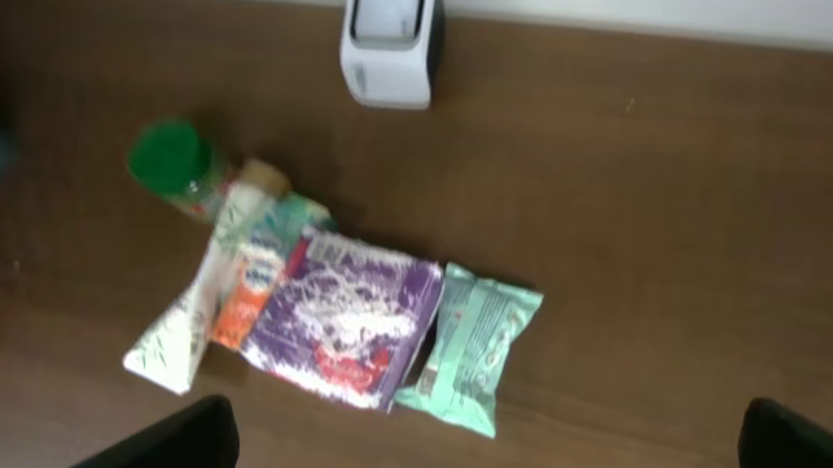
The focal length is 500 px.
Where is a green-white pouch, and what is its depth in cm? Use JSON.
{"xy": [489, 309], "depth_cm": 39.6}
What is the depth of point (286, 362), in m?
0.380
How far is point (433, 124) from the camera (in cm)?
51.8
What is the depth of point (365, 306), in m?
0.383
